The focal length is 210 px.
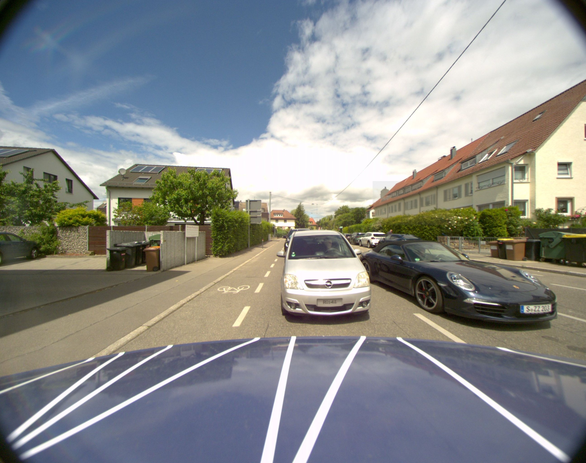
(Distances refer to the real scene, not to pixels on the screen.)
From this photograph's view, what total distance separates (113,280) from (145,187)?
1978 cm

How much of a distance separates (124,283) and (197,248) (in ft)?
14.7

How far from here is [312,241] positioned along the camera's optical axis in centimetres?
470

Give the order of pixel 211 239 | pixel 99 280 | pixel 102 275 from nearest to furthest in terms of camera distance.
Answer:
pixel 99 280
pixel 102 275
pixel 211 239

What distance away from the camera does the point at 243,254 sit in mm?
15233

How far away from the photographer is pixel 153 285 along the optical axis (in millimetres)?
6736

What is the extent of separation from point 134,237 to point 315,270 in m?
11.2

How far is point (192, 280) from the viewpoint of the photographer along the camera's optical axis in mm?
7452

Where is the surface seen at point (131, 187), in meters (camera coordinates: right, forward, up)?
(-17.99, 22.83, 5.08)

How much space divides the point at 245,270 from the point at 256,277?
1.60 metres

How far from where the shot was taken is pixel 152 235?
39.2 feet

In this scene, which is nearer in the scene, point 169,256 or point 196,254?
point 169,256

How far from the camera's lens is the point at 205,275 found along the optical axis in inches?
327

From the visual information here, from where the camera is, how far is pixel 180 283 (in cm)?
691

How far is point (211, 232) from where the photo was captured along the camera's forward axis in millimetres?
12467

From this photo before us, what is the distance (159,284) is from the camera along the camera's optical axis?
6791 millimetres

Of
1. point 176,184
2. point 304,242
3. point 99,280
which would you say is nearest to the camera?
point 304,242

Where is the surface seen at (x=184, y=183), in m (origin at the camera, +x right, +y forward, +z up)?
(-6.99, 13.12, 3.19)

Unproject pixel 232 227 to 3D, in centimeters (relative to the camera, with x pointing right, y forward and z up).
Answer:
(-414, 1377, 45)

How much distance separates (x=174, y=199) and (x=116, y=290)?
7.35m

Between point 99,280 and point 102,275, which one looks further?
point 102,275

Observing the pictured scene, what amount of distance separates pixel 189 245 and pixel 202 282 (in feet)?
12.9

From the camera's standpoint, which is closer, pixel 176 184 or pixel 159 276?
pixel 159 276
